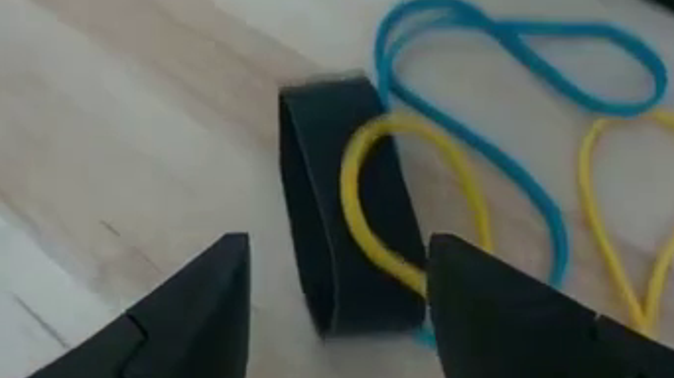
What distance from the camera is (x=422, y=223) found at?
0.142m

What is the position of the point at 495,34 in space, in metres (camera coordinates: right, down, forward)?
(0.039, -0.039, 0.161)

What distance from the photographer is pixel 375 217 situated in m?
0.123

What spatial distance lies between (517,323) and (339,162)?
0.058 meters

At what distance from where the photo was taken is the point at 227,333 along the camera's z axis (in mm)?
80

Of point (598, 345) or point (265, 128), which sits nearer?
point (598, 345)

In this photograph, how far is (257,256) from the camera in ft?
0.448

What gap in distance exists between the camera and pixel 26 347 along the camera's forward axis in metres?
0.126

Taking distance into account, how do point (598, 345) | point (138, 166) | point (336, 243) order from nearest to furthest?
point (598, 345) < point (336, 243) < point (138, 166)

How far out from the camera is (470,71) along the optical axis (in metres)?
0.157

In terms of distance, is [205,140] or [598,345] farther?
[205,140]

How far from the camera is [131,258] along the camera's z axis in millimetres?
134

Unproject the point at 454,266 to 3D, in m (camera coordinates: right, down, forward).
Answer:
(0.017, 0.011, 0.095)

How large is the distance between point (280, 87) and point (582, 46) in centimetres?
7.6

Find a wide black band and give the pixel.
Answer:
[326, 233]

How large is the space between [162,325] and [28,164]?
88 millimetres

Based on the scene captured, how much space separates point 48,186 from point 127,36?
0.042 m

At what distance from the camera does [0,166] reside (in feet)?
0.456
